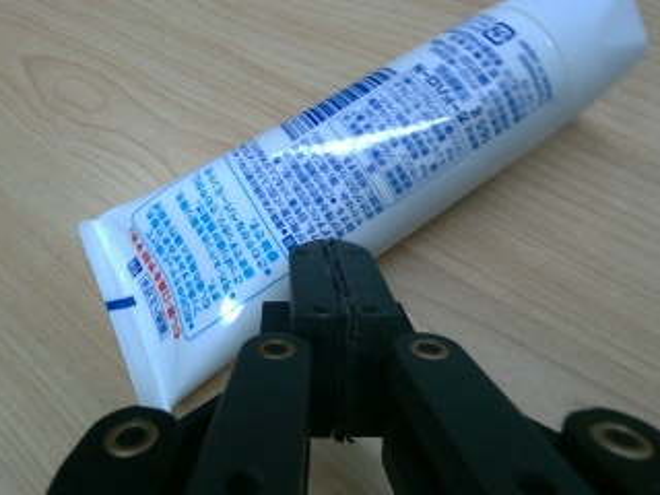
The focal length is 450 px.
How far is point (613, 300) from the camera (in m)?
0.12
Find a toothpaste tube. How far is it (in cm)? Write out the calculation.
Pixel: (347, 196)
Opposite edges: (112, 323), (644, 42)
Span in pixels = √((644 − 112)² + (323 − 42)²) = 602 px
True span ≈ 16.2 cm
Depth = focal length × true span / span in pixels = 450 × 16.2 / 602 = 12.1 cm
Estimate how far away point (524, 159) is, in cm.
13.7
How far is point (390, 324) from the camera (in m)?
0.08
